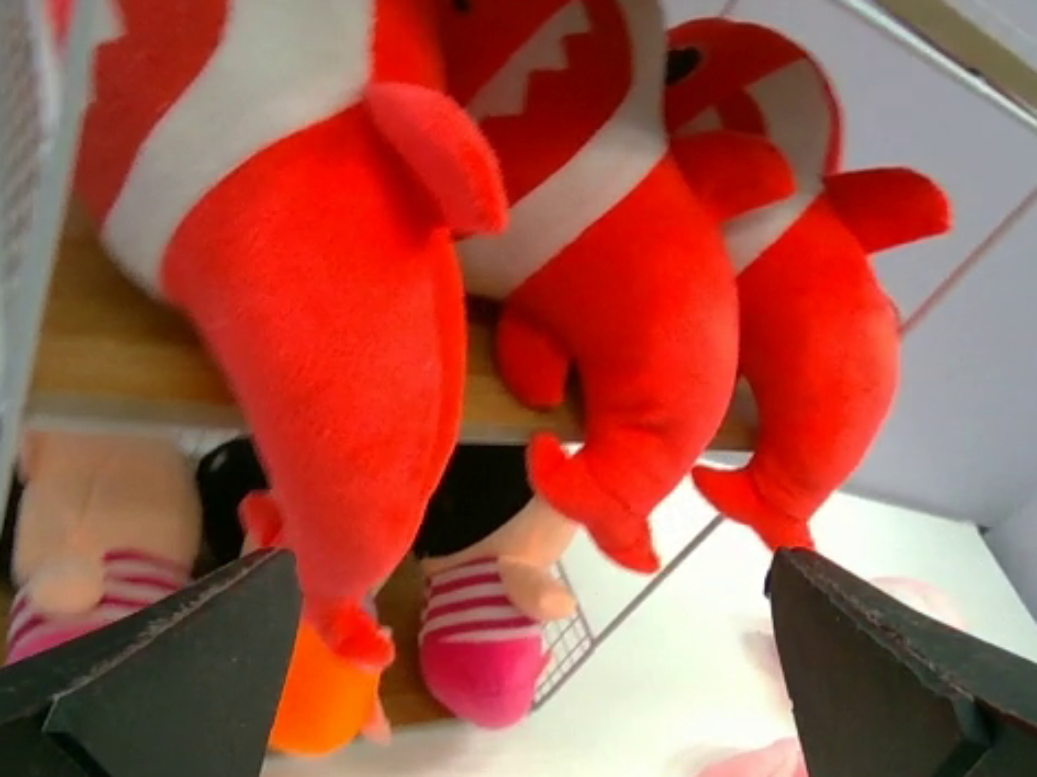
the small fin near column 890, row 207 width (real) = 36 mm
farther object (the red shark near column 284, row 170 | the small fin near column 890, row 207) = the small fin
